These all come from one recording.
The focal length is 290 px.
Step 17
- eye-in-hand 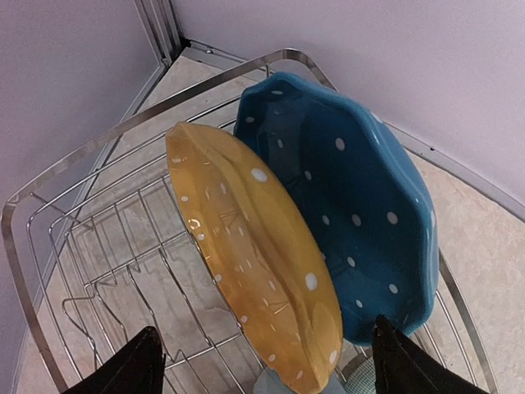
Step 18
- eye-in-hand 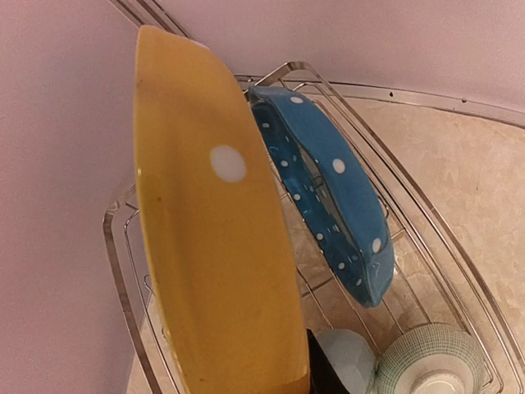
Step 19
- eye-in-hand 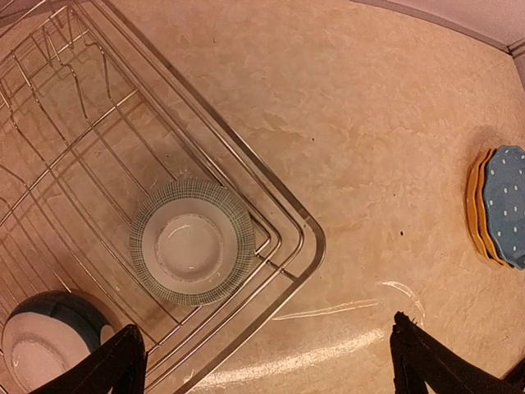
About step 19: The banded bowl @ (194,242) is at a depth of nineteen centimetres.
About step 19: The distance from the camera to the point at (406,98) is thirty-five centimetres.
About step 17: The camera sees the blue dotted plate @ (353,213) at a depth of sixteen centimetres.
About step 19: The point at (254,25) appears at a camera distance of thirty-one centimetres.
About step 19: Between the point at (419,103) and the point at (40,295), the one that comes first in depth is the point at (40,295).
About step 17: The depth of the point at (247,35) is thirty-two centimetres.
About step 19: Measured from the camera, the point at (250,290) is twenty-eight centimetres away.
